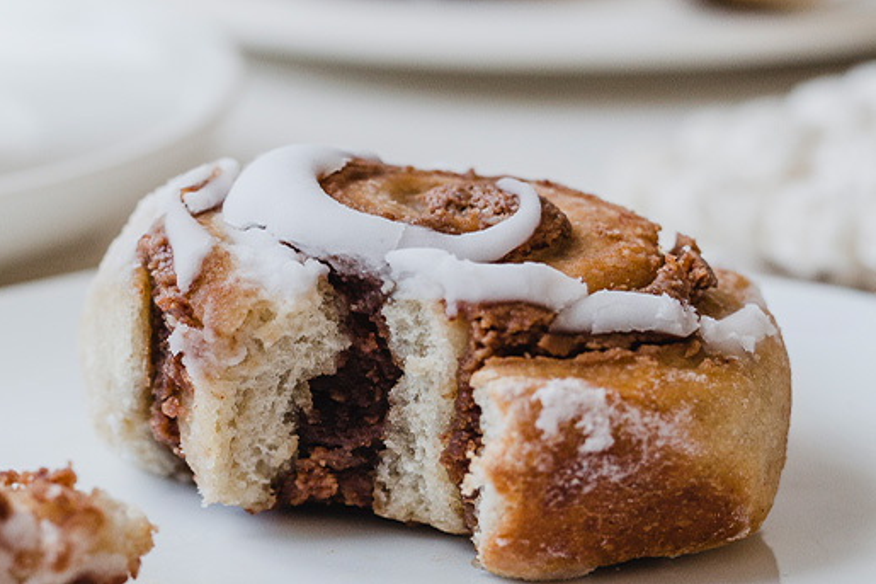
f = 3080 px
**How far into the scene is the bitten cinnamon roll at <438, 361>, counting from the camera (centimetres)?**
39.7 cm

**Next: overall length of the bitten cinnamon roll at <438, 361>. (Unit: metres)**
0.092 m

